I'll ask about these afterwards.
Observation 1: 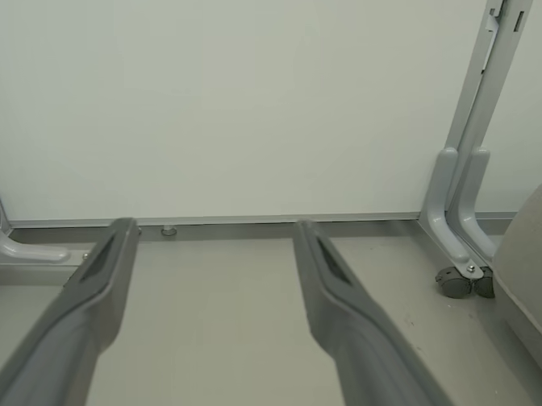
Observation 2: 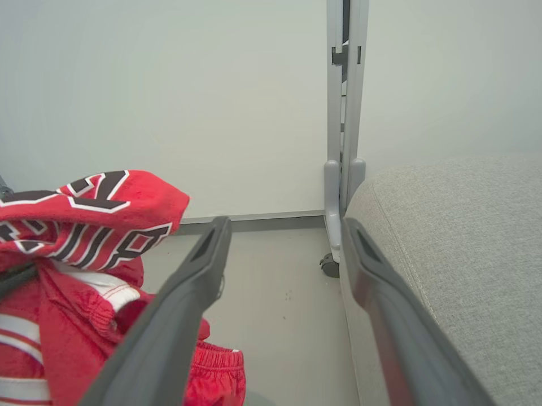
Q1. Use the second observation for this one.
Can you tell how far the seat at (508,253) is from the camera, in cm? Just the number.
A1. 24.8

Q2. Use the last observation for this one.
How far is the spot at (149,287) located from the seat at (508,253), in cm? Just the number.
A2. 79.0

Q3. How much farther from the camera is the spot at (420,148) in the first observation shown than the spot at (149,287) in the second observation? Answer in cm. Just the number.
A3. 17.5

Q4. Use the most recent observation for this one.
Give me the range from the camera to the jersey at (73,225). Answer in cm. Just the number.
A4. 19.3

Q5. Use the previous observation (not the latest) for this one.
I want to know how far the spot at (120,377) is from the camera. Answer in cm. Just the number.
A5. 63.3

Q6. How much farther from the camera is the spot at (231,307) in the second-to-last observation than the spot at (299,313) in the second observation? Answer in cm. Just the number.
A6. 15.3

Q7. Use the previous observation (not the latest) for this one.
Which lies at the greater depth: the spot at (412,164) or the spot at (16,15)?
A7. spot at (412,164)

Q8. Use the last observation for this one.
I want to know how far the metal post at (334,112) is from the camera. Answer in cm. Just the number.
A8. 72.0

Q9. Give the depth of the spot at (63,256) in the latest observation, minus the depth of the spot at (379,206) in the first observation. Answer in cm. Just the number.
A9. -81.2

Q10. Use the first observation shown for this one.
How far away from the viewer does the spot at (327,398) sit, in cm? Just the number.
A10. 64.9

